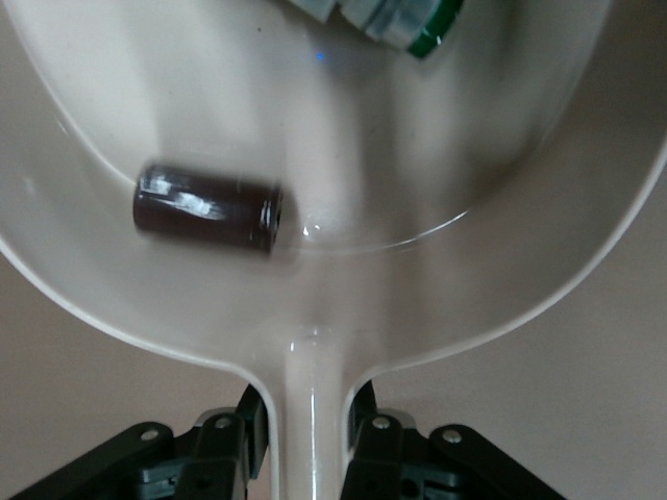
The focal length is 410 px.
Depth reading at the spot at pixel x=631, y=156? The estimated depth of the spot at pixel x=631, y=156 from the camera is 12.4 cm.
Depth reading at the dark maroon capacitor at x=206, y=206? The estimated depth of the dark maroon capacitor at x=206, y=206 from the camera is 16.7 cm.
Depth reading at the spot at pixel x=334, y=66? The estimated depth of the spot at pixel x=334, y=66 from the camera is 15.1 cm.
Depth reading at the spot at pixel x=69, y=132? The estimated depth of the spot at pixel x=69, y=132 from the camera is 15.7 cm.
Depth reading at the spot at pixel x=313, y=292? The estimated depth of the spot at pixel x=313, y=292 from the camera is 17.0 cm.
